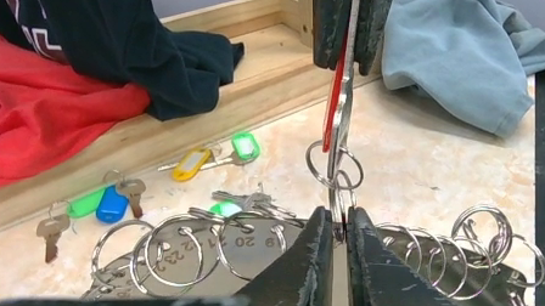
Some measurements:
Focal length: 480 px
(1) Suppose someone nudged the key at (x=52, y=227) closer to the gripper. In the camera's view, would it shift left or right?
Solution: right
(2) Does the right side of the frame lie nearer to the red cloth at (x=20, y=112) than the left side does?
Solution: no
(3) Suppose a robot must pull the red cloth at (x=20, y=112), not push it, so it lines up with the image centre. Which side of the red cloth at (x=20, y=112) should the gripper hold, right or left?
Solution: right
